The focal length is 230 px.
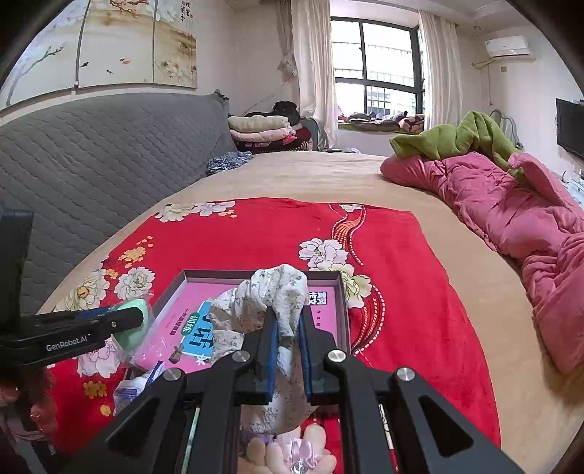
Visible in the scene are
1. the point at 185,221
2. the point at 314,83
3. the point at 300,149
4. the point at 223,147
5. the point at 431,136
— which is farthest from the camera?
the point at 314,83

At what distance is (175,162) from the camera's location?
0.996 m

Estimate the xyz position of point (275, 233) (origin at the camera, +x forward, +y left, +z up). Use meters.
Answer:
(0.543, 0.037, 0.054)

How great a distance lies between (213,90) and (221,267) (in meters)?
2.031

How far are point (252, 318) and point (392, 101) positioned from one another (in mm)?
3870

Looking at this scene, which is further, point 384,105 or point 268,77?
point 384,105

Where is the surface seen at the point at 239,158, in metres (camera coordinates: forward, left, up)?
(1.401, 0.341, 0.657)

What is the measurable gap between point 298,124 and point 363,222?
2.103 m

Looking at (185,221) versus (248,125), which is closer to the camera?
(185,221)

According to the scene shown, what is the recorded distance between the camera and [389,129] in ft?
7.546

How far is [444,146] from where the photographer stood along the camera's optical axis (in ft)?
2.328

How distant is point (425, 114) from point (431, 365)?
312.6cm

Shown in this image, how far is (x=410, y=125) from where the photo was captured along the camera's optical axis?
2.195 m

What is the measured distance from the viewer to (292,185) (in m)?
0.890

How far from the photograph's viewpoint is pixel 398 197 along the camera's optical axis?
2.507 feet

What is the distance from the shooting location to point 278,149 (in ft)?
5.713

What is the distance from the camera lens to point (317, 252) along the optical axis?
0.470m
